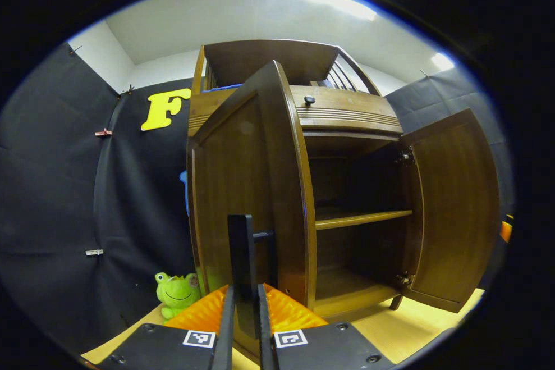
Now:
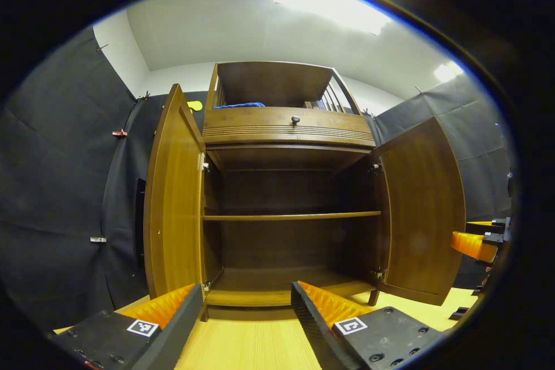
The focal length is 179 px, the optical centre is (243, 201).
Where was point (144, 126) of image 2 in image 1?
[129, 121]
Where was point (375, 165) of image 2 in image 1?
[404, 155]
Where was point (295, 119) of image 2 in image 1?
[309, 99]
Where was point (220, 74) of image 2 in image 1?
[209, 56]
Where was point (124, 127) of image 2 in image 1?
[107, 126]
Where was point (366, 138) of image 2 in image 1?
[392, 123]
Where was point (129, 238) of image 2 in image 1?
[128, 245]
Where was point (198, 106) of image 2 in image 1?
[188, 94]
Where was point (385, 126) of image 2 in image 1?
[393, 108]
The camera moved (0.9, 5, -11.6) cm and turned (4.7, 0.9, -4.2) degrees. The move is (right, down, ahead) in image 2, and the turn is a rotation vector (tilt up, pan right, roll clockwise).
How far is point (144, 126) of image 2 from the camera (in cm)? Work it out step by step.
Same point in image 1: (129, 121)
Lens distortion: too large to triangulate
Estimated depth ≈ 94.2 cm
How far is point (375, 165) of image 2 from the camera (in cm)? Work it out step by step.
Same point in image 1: (404, 155)
Lens distortion: too large to triangulate
Estimated depth ≈ 44.5 cm
